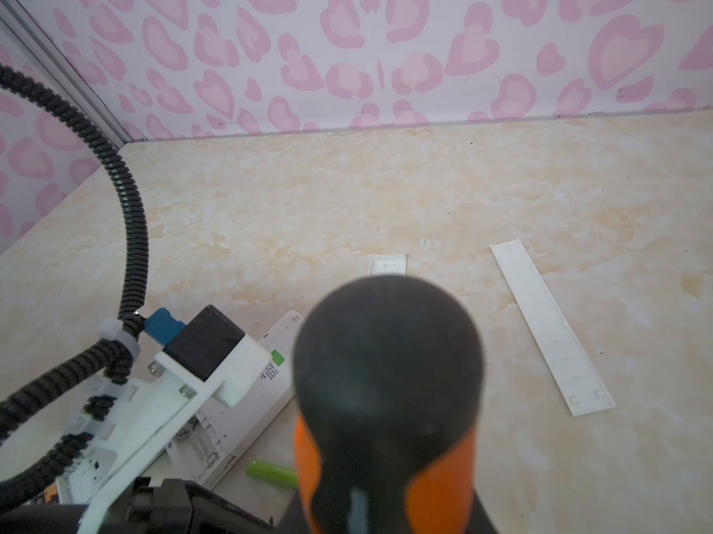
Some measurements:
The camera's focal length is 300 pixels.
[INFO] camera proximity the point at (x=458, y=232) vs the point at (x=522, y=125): the point at (x=458, y=232)
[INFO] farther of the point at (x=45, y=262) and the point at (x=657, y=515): the point at (x=45, y=262)
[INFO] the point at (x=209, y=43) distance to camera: 0.494 m
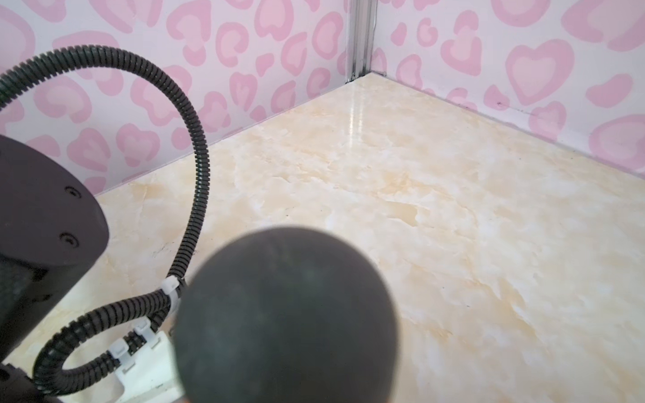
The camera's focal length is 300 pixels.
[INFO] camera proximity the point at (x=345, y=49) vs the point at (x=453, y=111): the point at (x=453, y=111)
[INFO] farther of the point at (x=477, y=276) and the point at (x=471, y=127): the point at (x=471, y=127)
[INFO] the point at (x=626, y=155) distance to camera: 0.404 m
